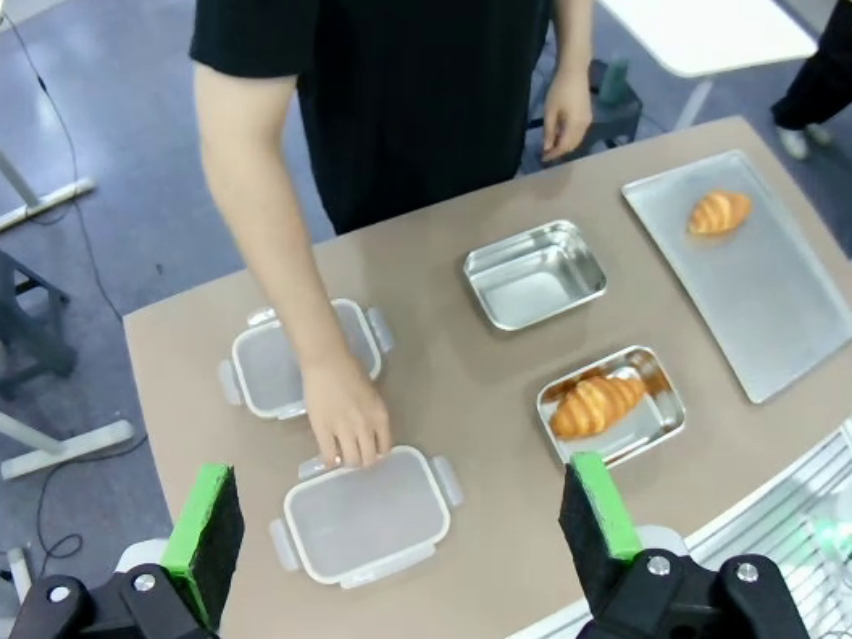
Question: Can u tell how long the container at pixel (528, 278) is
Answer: 7.0 in

